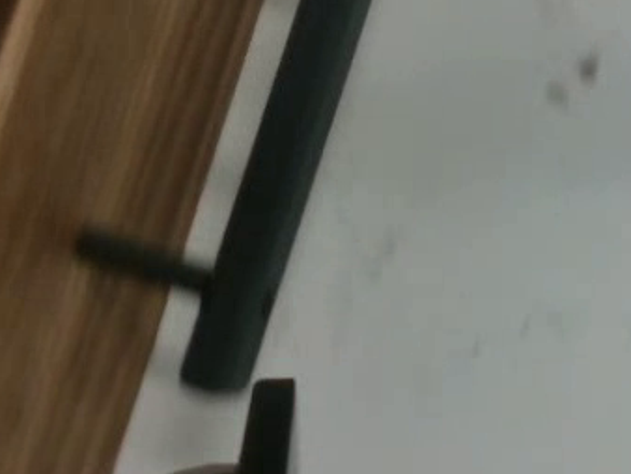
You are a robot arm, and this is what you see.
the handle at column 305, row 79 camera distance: 293 mm.
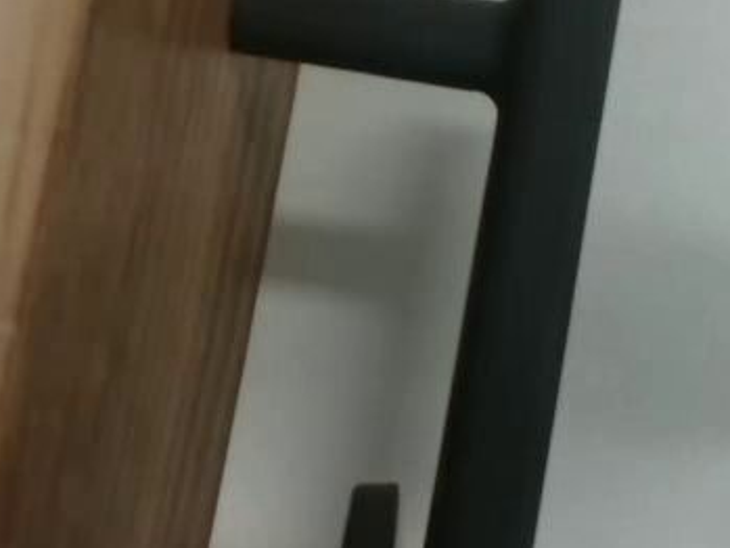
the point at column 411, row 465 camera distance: 250 mm.
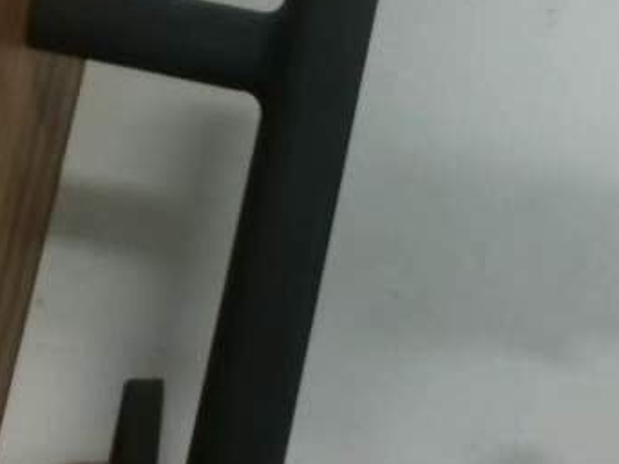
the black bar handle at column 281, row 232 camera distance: 157 mm.
